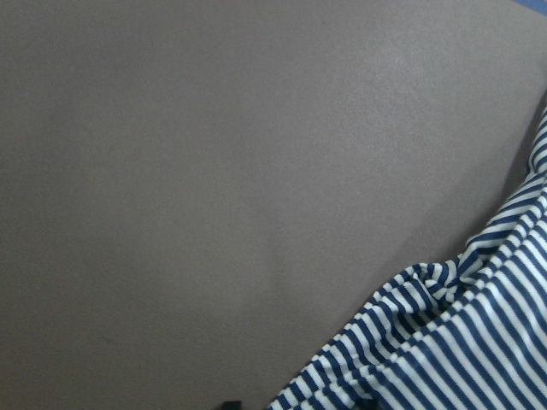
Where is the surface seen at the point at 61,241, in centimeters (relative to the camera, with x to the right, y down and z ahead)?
(-8.0, 1.3, 14.9)

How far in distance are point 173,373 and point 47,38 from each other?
5.64 inches

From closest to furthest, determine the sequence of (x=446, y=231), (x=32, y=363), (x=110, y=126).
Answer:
(x=32, y=363)
(x=110, y=126)
(x=446, y=231)

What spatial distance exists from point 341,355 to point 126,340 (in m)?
0.082

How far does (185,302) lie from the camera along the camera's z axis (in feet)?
0.507

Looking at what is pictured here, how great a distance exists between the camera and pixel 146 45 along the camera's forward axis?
172 mm

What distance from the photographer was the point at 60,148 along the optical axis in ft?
0.510

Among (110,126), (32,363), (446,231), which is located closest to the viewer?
(32,363)

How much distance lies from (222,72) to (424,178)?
107mm

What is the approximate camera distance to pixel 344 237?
175mm

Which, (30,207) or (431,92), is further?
(431,92)

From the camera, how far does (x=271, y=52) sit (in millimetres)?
185

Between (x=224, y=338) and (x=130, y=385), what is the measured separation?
0.037 m

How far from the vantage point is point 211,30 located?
0.591 feet

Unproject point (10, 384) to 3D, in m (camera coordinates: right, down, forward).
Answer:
(-0.092, 0.062, 0.137)

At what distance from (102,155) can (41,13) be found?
6.6cm

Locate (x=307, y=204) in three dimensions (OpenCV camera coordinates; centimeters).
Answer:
(1.5, -0.1, 17.4)

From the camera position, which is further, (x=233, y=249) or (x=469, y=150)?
(x=469, y=150)

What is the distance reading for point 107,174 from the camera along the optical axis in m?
0.158

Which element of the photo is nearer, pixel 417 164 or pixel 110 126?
pixel 110 126

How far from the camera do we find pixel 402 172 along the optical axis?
18.8 centimetres

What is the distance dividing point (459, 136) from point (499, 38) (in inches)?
2.68

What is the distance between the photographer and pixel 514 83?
21.4 cm
